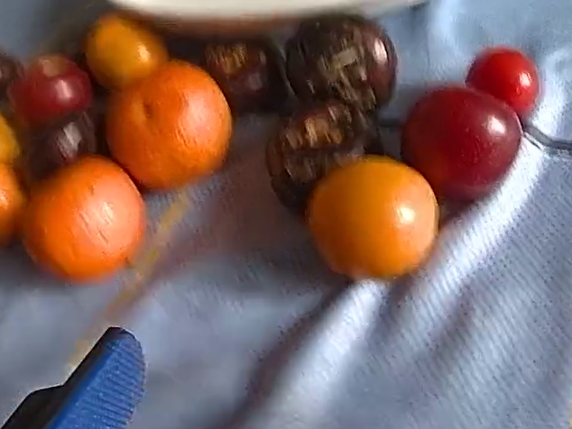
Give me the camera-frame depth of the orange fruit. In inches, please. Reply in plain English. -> The distance between the lens and the orange fruit is 6.1 inches.
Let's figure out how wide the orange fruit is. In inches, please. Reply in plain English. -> To fit around the orange fruit, the fingers should spread 1.5 inches.
